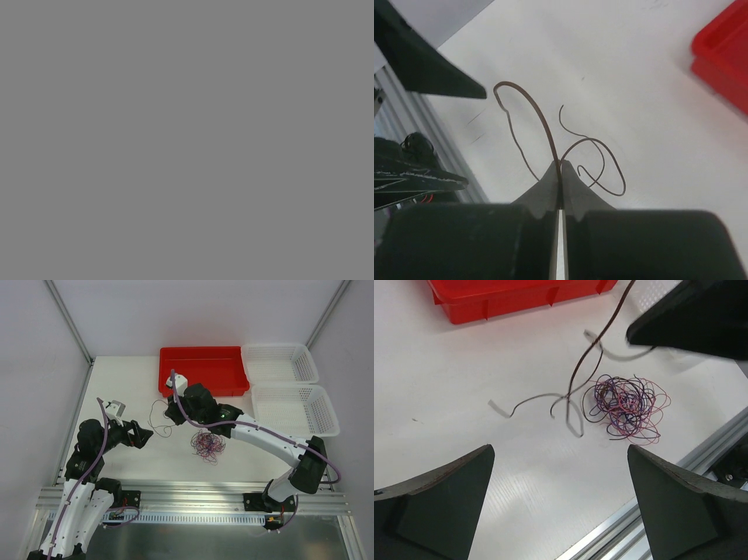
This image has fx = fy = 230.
the spot at (421, 12) vs the spot at (403, 21) closest	The spot at (403, 21)
the spot at (421, 12) to the spot at (435, 117) straight line	0.254 meters
depth at the spot at (435, 117)	0.473 meters
nearer to lens (the spot at (389, 74) / the spot at (454, 138))	The spot at (454, 138)
estimated depth of the spot at (460, 28)	0.519 meters
viewer distance to the spot at (403, 108)	0.499 meters
direct distance the spot at (403, 108)–the spot at (454, 138)	0.160 meters
